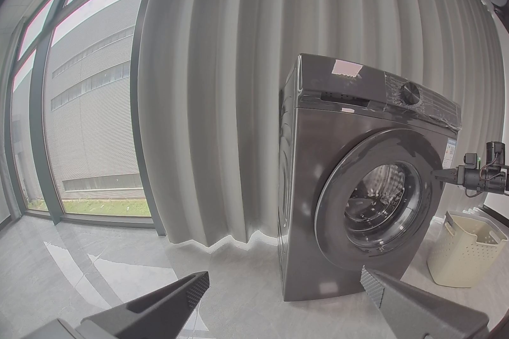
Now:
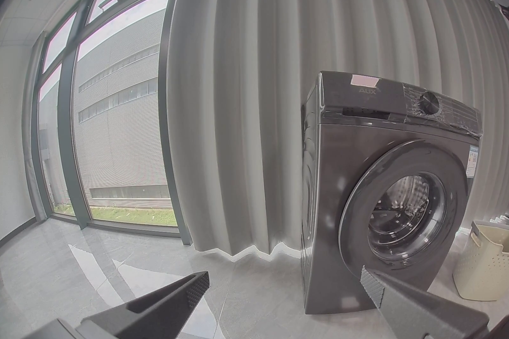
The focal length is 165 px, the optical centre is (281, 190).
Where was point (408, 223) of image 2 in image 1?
[384, 211]
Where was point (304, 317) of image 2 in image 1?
[282, 305]
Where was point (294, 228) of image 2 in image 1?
[271, 215]
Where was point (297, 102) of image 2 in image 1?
[275, 87]
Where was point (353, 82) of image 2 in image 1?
[335, 69]
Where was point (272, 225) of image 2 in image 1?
[248, 214]
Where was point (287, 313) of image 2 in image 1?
[266, 301]
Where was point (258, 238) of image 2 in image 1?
[234, 227]
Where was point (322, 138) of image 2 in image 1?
[298, 123]
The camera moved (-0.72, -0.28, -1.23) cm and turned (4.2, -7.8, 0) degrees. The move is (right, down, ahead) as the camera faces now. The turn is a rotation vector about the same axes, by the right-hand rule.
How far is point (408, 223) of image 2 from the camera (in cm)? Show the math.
In image 1: (384, 211)
Lens distortion: too large to triangulate
Depth by eye ≈ 53.0 cm
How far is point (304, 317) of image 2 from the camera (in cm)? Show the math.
In image 1: (282, 305)
Lens distortion: too large to triangulate
Depth by eye ≈ 57.3 cm
